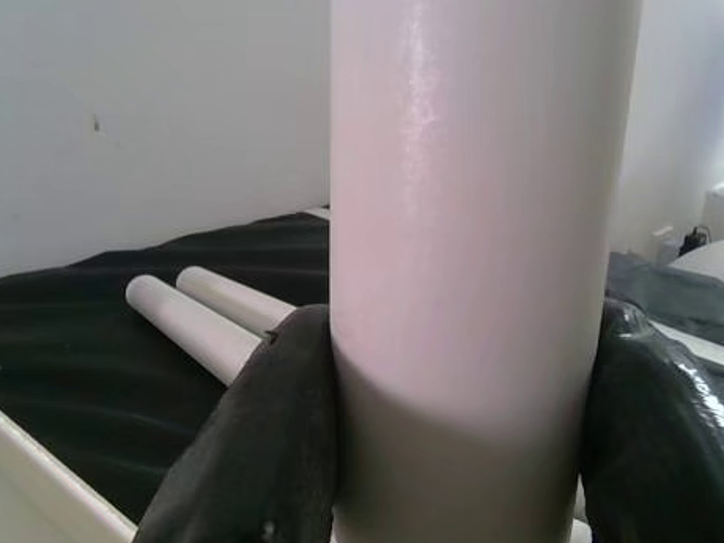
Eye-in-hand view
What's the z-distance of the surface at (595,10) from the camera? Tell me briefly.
Somewhere near 6.2 cm.
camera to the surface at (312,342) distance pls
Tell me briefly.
Maybe 7.8 cm.
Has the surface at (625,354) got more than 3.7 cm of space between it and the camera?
Yes.
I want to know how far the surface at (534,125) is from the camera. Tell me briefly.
Depth: 6.4 cm.
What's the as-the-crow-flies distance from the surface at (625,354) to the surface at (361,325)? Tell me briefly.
Close to 3.1 cm.
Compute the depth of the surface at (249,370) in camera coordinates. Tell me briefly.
Estimated at 7.5 cm.
